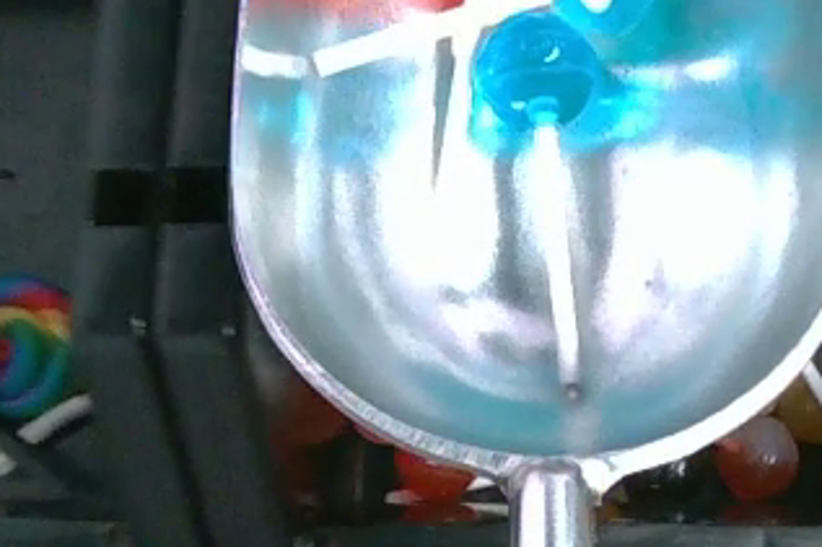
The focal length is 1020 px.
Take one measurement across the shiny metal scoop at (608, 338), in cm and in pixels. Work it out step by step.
True size ~ 4.6 cm
Edge pixels: (273, 338), (820, 338)
Apparent size = 820 - 273 = 547 px
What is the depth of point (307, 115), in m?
0.099
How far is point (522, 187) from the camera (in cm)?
10.1
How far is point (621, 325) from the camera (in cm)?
9.4
